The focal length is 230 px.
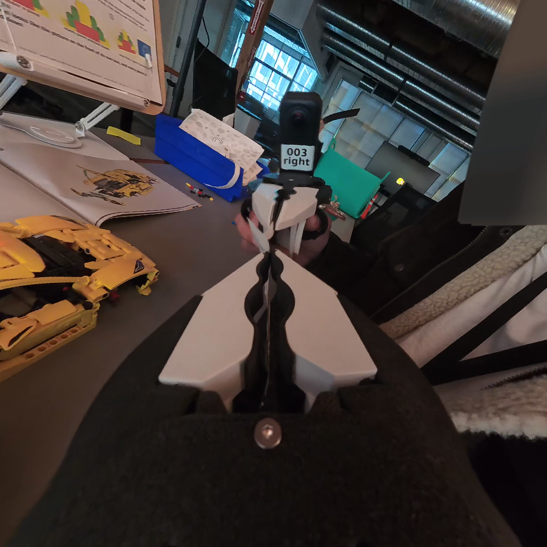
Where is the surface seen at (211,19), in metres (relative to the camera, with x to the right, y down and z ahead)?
(-1.136, -4.630, 4.189)

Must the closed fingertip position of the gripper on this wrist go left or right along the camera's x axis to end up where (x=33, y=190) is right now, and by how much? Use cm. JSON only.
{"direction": "left", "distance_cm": 31.7}

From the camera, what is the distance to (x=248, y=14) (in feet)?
15.42

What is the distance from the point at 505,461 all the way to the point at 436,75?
19.614 feet

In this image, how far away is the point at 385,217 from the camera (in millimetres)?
1343

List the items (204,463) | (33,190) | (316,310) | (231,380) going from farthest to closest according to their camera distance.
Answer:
(33,190) > (316,310) > (231,380) > (204,463)

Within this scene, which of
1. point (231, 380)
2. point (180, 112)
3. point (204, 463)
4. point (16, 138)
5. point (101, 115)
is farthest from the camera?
point (180, 112)

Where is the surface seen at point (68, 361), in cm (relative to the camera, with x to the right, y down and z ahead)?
(-17.3, 7.4, 19.3)

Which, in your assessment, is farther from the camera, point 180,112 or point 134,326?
point 180,112

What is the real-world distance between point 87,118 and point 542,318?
0.80 m

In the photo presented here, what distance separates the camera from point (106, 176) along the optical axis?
1.406ft

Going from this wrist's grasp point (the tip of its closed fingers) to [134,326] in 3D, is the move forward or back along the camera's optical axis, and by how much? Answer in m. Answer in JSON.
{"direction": "forward", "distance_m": 0.091}

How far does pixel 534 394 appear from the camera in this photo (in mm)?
137

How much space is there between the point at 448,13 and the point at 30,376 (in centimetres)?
415.5

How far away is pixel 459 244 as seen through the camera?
281 mm

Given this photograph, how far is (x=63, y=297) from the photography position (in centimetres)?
19.6

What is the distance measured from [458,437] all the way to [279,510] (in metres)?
0.04

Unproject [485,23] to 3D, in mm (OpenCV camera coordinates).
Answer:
(2160, -2546, 2337)

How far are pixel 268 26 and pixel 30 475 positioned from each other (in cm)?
713.0

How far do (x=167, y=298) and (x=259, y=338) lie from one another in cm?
12.8

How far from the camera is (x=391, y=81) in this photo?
484.9cm

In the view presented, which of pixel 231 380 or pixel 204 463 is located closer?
pixel 204 463

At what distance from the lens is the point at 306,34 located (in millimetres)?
4478

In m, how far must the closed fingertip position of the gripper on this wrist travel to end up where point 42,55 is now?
0.46

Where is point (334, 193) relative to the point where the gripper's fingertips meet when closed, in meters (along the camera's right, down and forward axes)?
(0.383, -0.483, 1.281)

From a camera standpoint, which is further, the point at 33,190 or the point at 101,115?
the point at 101,115

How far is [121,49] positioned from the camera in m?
0.41
